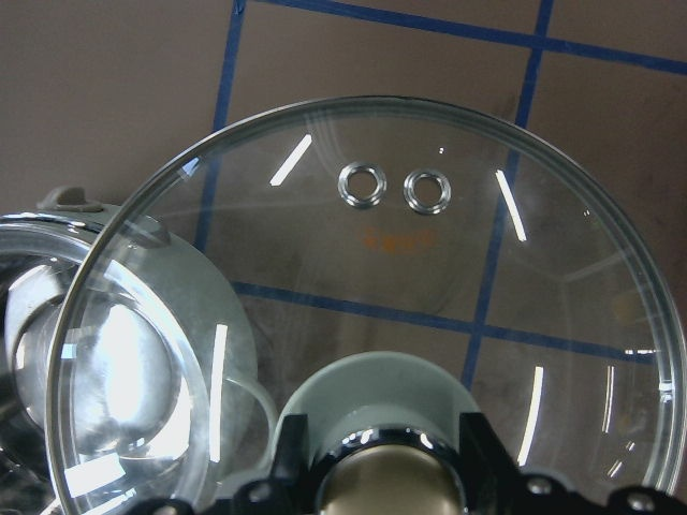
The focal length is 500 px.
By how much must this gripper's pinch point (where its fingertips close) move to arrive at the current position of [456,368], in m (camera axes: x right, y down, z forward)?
(0.078, 0.036, 0.256)

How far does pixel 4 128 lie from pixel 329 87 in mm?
274

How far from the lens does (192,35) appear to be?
15.82 inches

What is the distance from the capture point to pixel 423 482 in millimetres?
124

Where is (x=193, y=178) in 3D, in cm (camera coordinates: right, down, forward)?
(-5.8, -2.8, 18.5)

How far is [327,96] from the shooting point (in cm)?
40.3

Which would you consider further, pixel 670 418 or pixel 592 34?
pixel 592 34

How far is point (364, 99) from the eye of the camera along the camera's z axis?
176 mm

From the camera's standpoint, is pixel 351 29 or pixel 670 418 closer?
pixel 670 418

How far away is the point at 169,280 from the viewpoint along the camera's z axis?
8.28 inches

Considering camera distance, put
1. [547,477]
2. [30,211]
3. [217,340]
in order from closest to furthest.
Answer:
1. [547,477]
2. [217,340]
3. [30,211]

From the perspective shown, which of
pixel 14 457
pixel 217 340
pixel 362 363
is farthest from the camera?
pixel 14 457

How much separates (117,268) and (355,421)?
0.110m

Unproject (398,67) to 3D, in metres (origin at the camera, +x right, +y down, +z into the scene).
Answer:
(0.039, -0.151, 0.400)

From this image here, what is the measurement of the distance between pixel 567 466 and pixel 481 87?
0.292 meters

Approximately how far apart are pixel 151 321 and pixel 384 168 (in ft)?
0.396

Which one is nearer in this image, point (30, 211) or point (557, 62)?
point (30, 211)

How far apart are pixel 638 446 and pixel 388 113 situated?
165mm

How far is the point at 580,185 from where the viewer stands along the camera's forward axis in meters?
0.182

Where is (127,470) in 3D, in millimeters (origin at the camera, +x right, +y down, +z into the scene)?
(-92, 89, 204)

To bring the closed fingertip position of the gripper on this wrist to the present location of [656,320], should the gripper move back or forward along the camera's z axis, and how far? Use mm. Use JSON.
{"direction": "forward", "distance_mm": 24}

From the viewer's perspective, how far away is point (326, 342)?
395 mm

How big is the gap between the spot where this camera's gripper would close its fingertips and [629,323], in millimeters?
111

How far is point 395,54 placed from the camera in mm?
399

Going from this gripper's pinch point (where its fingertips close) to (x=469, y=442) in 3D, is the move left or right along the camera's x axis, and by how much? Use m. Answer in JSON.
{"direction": "right", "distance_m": 0.023}

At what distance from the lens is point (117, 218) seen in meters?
0.179

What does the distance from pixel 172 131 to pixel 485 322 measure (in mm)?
303
